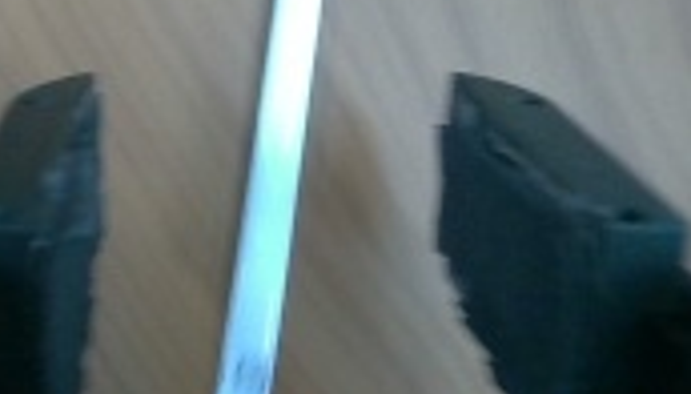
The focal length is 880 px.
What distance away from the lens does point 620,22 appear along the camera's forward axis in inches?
5.36

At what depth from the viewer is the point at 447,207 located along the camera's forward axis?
9.8 centimetres

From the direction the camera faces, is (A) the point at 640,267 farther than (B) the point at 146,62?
No

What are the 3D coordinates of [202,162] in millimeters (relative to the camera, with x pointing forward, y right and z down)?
(126, -21, -5)

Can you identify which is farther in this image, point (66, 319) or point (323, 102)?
point (323, 102)

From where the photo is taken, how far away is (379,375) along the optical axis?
0.434 feet

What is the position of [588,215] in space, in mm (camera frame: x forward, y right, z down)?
(76, 19, 1)

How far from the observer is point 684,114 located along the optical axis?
13.9cm

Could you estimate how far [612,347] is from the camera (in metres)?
0.078

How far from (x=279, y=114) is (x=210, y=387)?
1.60 inches

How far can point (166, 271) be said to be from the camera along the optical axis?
0.126m

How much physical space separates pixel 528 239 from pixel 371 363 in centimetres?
5.5

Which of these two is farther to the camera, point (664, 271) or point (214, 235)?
point (214, 235)

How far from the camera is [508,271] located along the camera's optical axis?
0.086 m

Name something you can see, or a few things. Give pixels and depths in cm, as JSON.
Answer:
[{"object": "chopstick", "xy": [287, 98], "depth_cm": 12.7}]

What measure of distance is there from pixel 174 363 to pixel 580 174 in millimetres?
69

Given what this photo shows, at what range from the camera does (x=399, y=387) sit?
0.436ft

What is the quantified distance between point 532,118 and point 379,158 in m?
0.041
